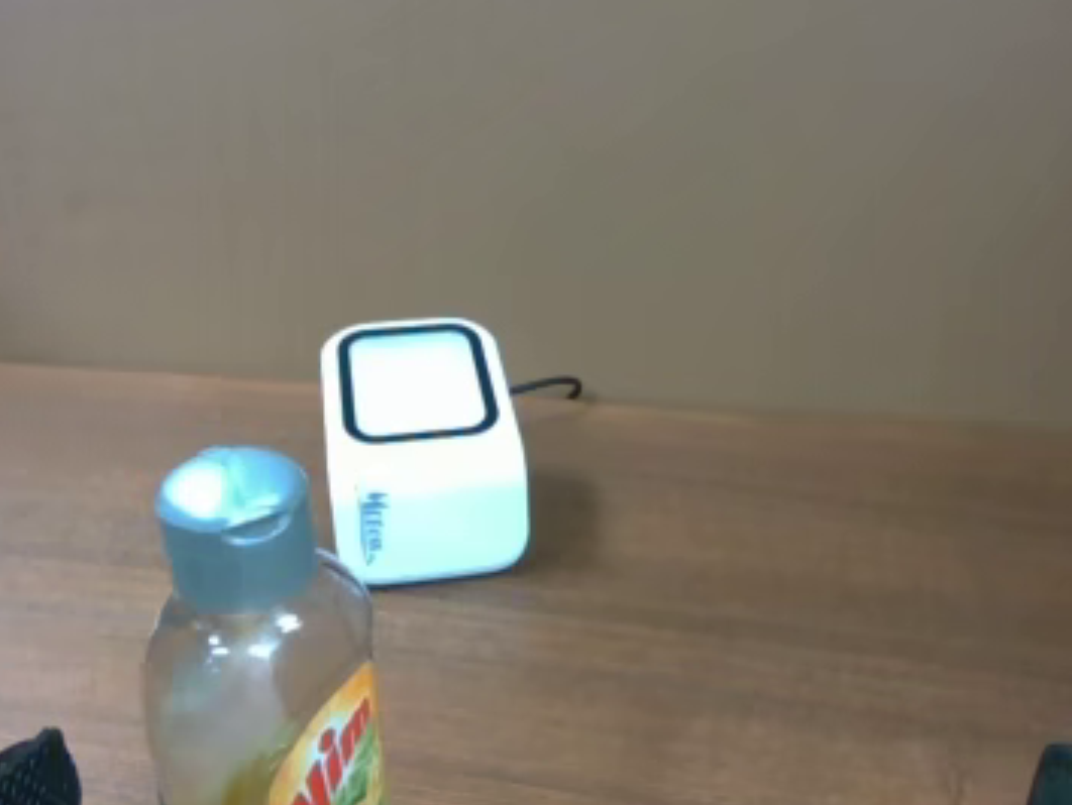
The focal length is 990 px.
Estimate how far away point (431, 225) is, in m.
0.615
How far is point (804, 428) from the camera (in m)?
0.602
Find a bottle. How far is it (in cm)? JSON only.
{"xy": [261, 688], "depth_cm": 20.7}
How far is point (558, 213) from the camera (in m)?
0.596
